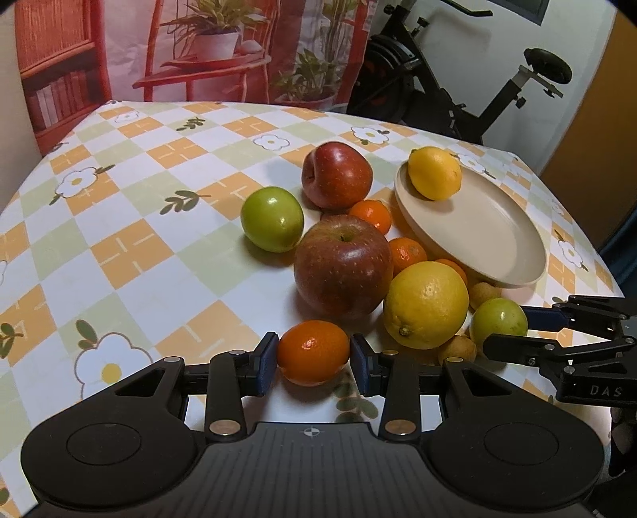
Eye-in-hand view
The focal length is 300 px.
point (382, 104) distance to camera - 122.2 cm.
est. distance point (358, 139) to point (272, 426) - 40.0 cm.
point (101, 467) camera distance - 3.8 cm.
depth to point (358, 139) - 38.8 cm.
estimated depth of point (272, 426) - 6.2 cm.
